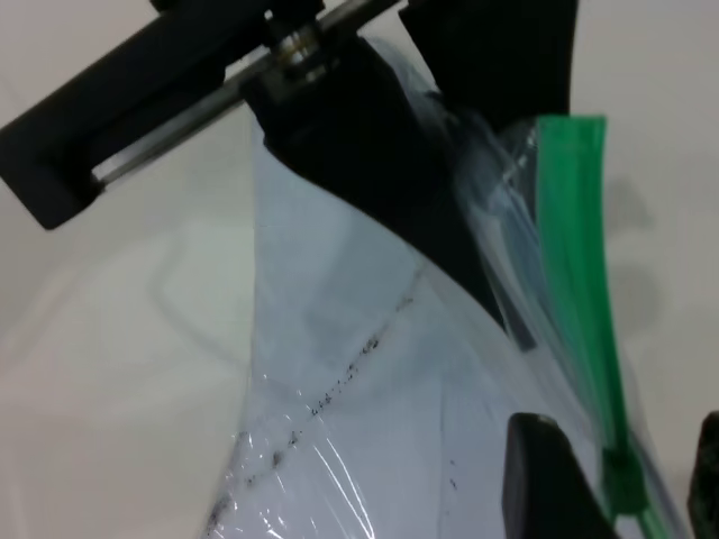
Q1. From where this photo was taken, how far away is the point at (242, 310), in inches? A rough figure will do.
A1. 14

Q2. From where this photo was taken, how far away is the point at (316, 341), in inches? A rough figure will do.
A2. 13

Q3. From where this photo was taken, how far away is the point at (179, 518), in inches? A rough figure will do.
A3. 13

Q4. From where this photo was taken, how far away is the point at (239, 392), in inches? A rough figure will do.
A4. 13

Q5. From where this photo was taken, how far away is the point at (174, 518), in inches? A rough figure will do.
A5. 13

